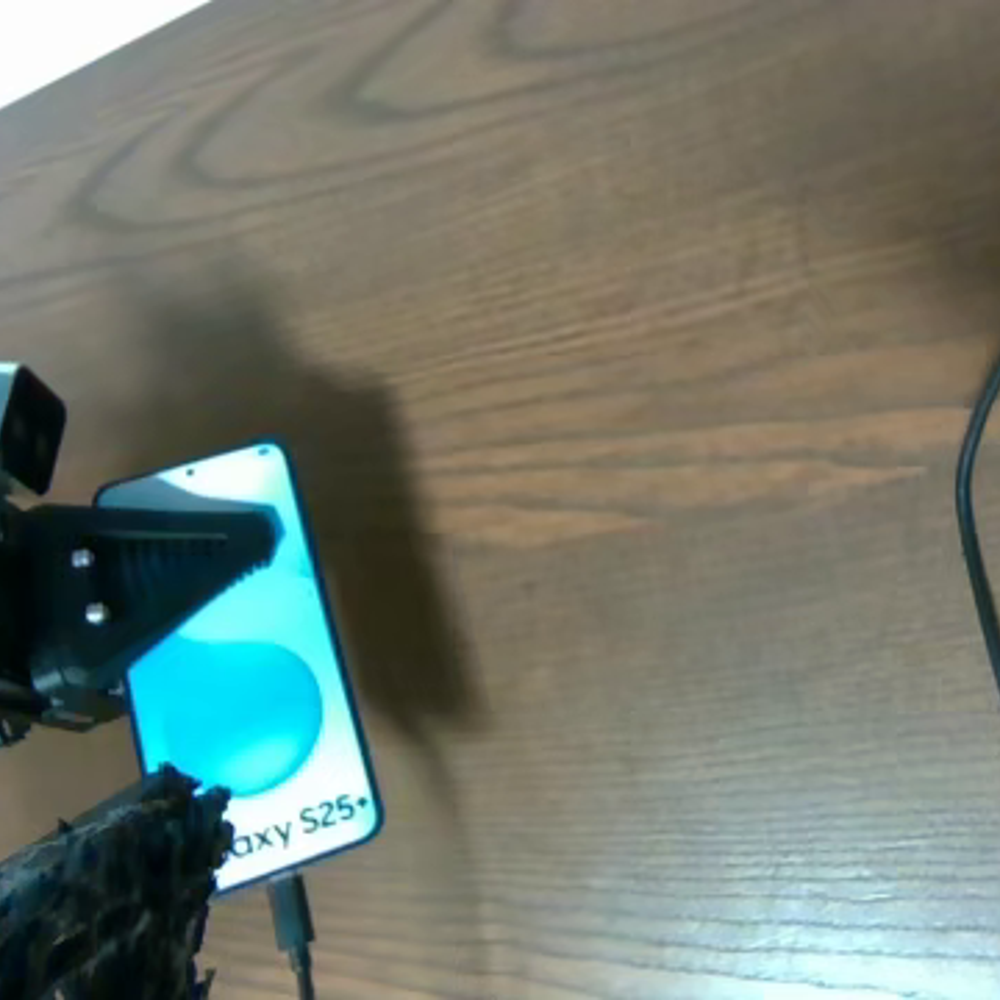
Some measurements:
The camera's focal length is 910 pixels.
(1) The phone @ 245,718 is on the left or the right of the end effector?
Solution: Confirmed: left.
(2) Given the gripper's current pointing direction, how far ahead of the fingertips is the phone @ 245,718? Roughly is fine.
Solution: I'd say 18 cm.
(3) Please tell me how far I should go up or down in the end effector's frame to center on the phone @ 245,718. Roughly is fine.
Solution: Move the gripper 13 cm down.
